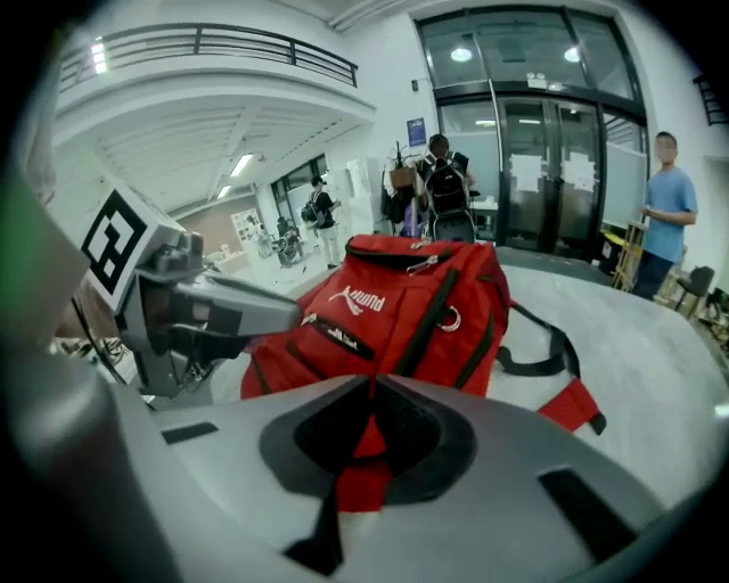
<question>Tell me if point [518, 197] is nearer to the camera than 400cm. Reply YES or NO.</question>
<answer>YES</answer>
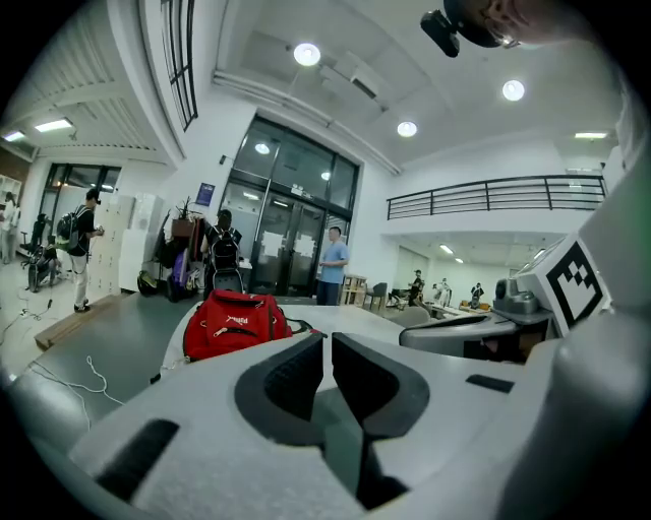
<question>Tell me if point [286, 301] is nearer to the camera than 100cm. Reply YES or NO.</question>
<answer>NO</answer>
